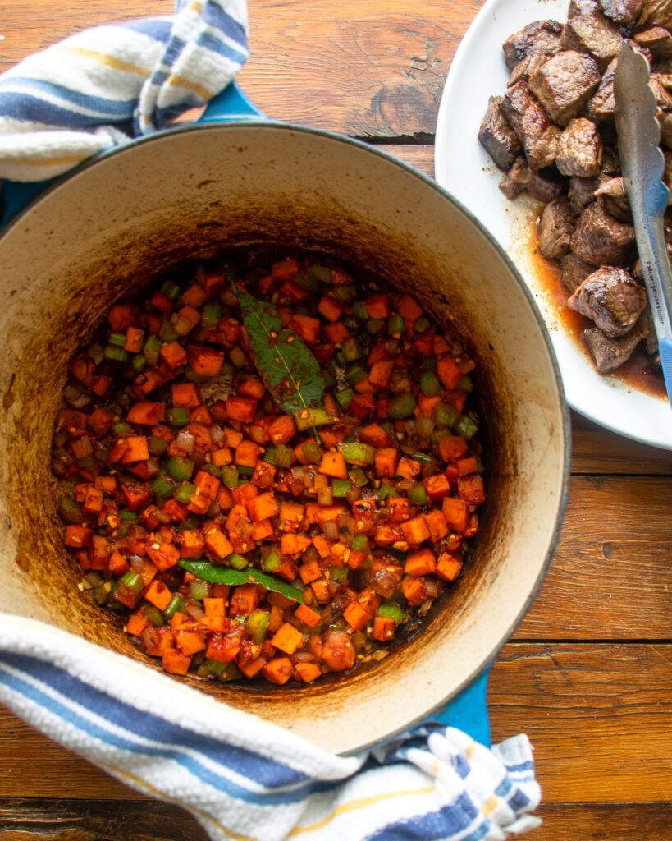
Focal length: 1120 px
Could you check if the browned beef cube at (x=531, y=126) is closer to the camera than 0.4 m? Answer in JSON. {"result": false}
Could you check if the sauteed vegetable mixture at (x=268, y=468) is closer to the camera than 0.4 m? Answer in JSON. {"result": false}
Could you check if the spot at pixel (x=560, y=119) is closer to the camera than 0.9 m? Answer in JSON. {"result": true}
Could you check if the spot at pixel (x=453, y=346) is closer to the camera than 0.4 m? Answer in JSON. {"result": false}
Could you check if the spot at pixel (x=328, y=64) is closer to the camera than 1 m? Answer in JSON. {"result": true}
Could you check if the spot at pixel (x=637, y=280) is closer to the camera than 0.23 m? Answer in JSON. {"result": false}
